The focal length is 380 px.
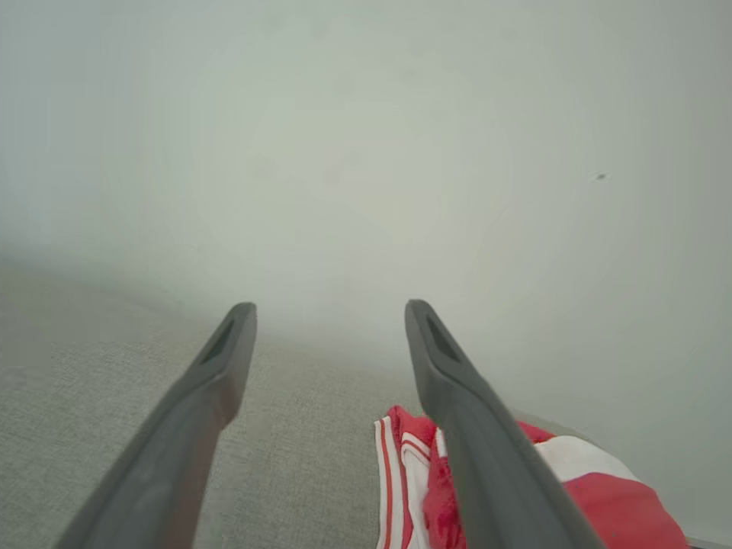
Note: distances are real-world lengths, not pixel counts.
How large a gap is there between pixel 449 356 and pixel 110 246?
51.7 centimetres

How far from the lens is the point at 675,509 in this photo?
54.2cm

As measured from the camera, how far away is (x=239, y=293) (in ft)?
1.575

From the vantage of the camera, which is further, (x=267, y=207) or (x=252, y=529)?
(x=267, y=207)

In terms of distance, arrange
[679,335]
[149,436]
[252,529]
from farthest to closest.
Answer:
[679,335], [252,529], [149,436]

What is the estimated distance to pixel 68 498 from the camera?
0.176m

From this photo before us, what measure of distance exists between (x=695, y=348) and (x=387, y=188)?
410mm

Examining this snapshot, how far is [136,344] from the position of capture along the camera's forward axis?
11.41 inches

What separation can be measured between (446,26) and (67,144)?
427 millimetres

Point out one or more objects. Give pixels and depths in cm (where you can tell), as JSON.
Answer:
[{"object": "grey table", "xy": [8, 427], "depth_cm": 19.7}, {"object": "garment", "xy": [399, 473]}, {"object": "pale wall", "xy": [345, 152], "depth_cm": 40.2}]

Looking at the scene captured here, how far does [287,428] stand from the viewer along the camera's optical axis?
0.261m

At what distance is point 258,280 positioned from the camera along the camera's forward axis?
46.9 centimetres

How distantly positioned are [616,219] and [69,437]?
19.77 inches

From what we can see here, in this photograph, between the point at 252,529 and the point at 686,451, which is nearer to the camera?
the point at 252,529

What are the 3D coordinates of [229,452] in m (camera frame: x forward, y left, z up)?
(0.229, 0.088, -0.115)

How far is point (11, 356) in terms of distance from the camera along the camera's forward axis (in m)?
0.240

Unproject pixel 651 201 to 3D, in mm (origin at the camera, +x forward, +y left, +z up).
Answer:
(393, -287, 73)

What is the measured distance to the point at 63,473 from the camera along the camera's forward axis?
18.6cm
